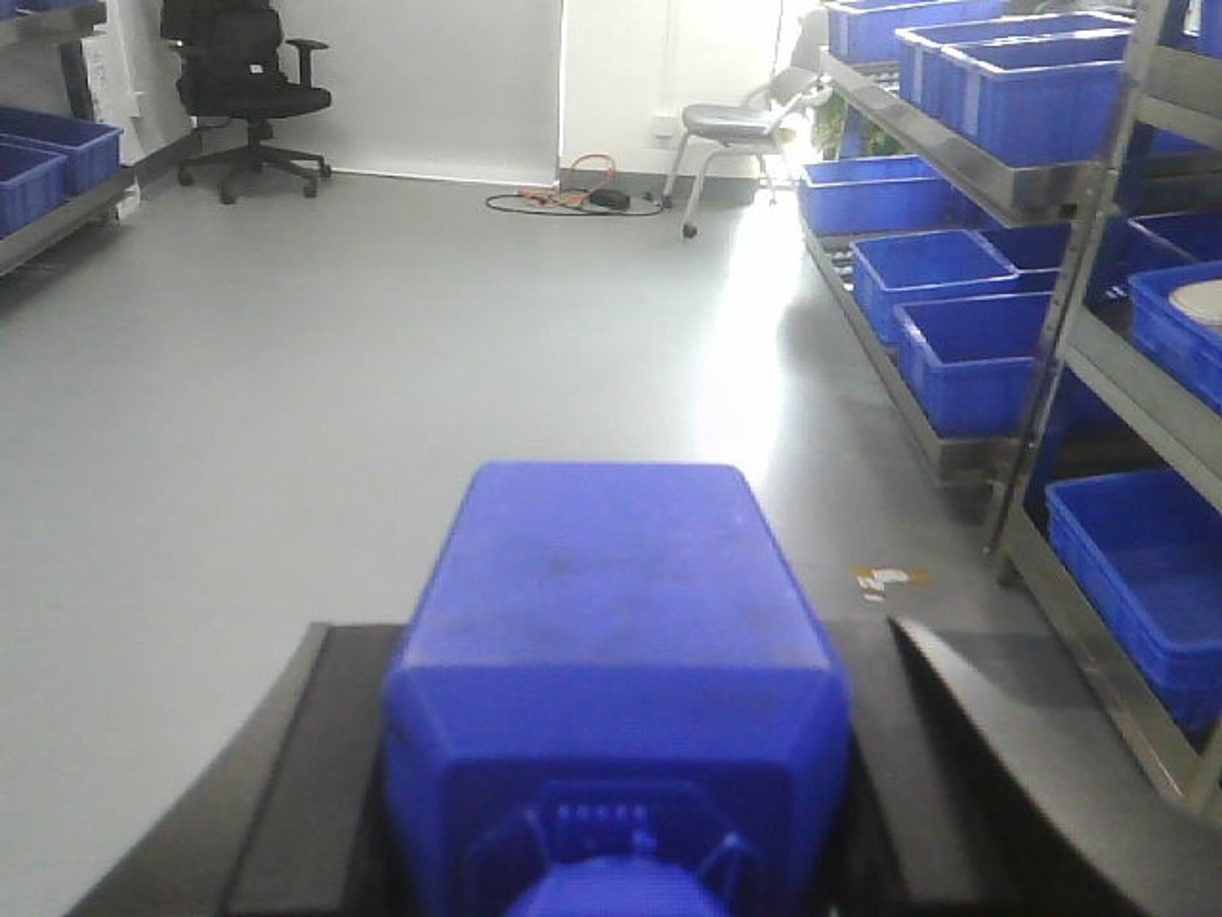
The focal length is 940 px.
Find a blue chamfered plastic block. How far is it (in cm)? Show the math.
Position in the image: (617, 688)
Endpoints: (384, 689), (846, 689)
Size in pixels = 846 - 384 = 462 px
Actual size: about 3.9 cm
Depth = focal length * actual size / size in pixels = 940 * 3.9 / 462 = 7.9 cm
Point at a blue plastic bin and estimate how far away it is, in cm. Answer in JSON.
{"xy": [1135, 535], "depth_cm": 163.5}
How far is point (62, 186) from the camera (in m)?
2.770
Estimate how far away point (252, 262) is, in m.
3.044
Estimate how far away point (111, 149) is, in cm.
301.6
